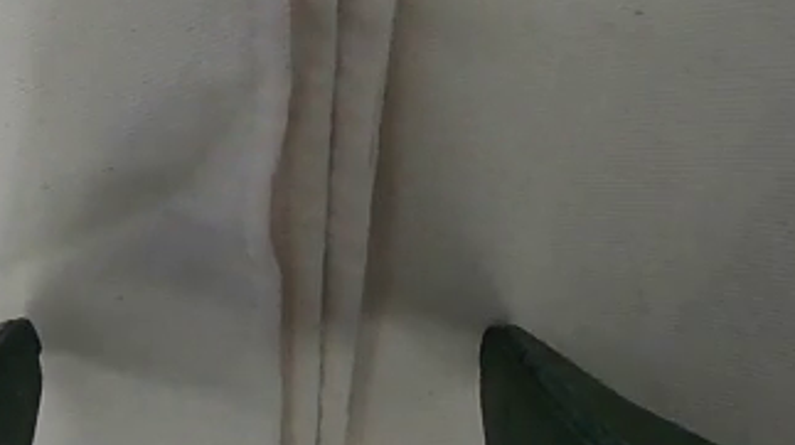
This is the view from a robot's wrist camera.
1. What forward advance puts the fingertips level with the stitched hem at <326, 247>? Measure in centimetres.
1.0 cm.
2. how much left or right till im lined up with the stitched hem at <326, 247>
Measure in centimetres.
0.9 cm to the right.
